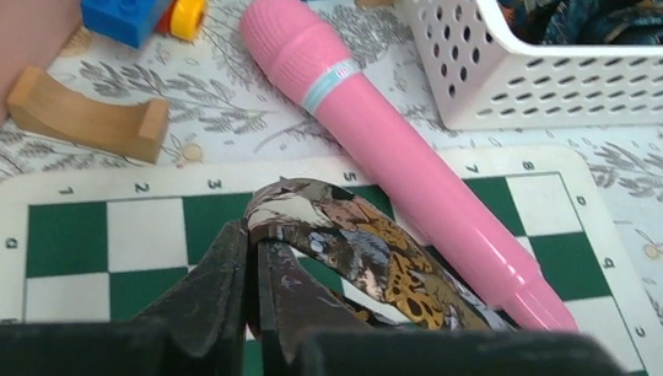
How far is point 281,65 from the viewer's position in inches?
10.95

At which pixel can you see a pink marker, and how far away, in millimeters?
(402,156), 272 millimeters

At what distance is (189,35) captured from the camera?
29.5 cm

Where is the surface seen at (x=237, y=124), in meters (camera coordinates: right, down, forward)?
(-0.053, -0.035, 0.291)

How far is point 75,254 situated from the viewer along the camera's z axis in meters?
0.236

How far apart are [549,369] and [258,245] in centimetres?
9.4

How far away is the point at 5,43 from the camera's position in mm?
217

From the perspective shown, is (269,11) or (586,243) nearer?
(269,11)

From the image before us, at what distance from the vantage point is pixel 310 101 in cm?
28.2

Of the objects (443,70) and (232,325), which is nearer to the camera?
(232,325)

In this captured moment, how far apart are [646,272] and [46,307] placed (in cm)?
31.7

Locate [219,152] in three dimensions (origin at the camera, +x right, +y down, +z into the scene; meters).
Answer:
(-0.061, -0.019, 0.280)

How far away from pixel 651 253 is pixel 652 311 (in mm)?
35

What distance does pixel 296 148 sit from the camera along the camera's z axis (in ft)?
0.967

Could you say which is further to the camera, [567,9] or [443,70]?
[567,9]

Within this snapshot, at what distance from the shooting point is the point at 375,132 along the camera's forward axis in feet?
0.899

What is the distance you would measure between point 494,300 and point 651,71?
149 millimetres

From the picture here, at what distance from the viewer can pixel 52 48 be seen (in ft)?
0.872
